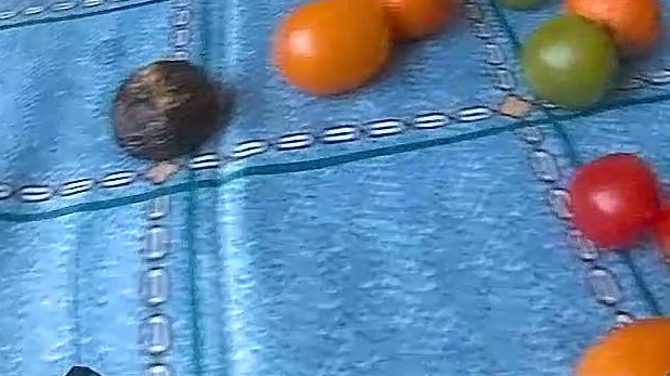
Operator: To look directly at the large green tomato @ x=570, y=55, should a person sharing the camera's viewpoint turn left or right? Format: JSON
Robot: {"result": "right"}
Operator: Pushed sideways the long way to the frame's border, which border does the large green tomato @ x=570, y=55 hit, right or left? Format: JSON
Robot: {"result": "left"}
